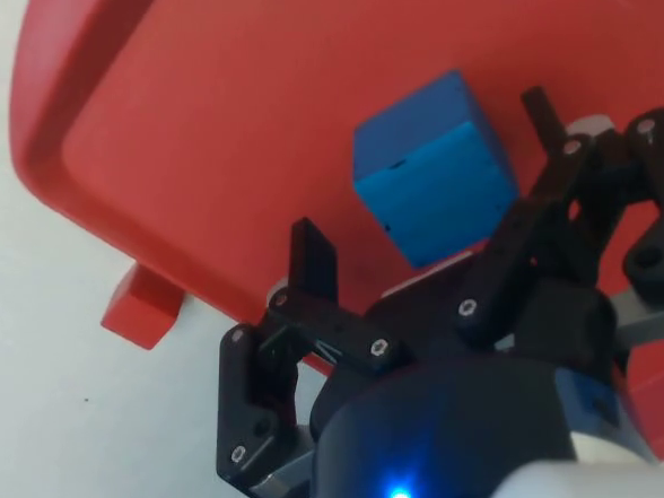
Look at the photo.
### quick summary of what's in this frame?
A black two-fingered robot gripper is over a red tray holding a blue cube, with a red block on the pale surface outside the tray.

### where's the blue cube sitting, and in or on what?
The blue cube is in the red tray.

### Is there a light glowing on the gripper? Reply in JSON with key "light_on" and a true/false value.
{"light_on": true}

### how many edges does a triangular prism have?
9 edges

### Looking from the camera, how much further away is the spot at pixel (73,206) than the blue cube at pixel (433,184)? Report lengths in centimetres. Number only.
7.9

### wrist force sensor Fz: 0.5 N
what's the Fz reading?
0.5 N

